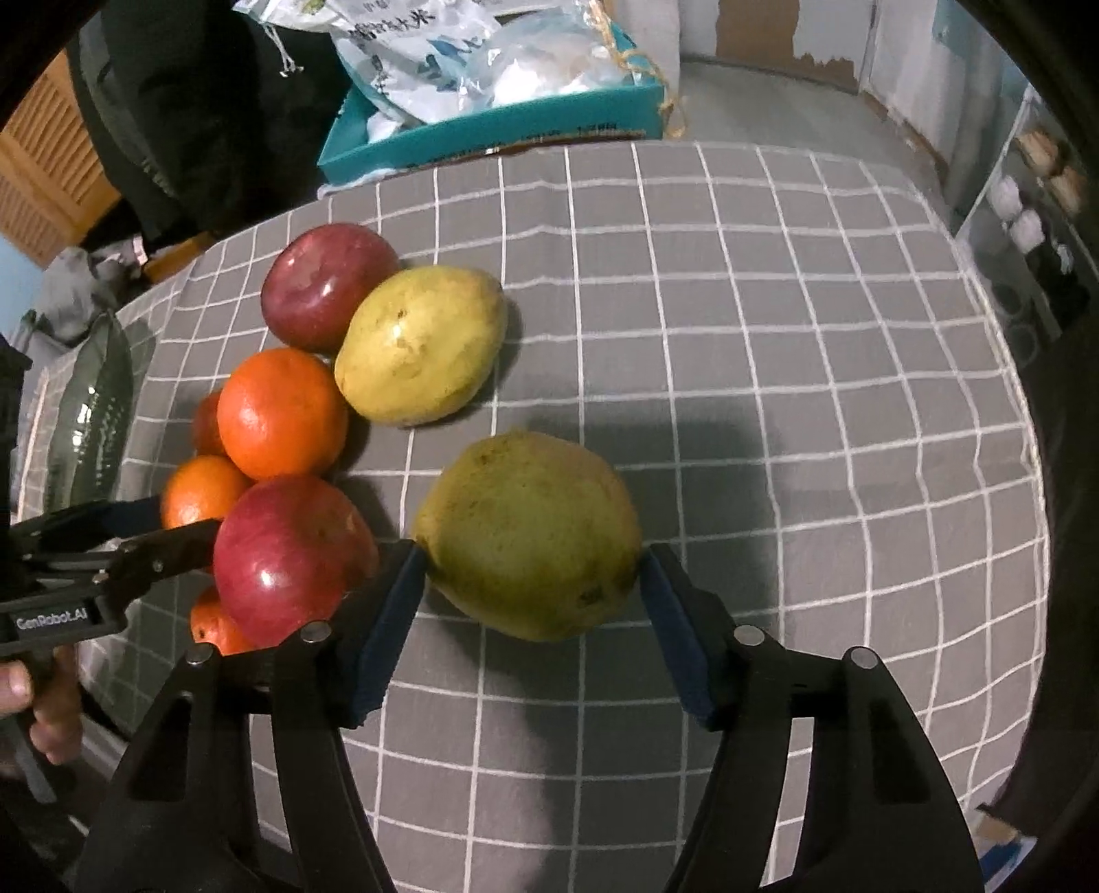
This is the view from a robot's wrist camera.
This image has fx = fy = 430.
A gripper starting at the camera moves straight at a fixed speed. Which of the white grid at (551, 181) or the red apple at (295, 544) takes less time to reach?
the red apple
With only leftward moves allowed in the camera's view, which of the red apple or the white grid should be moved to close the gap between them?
the white grid
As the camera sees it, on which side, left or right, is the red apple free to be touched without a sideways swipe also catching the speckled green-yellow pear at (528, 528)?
left
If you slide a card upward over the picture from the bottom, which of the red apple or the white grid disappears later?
the white grid
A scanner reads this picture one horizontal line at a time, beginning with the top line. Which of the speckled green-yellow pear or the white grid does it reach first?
the white grid
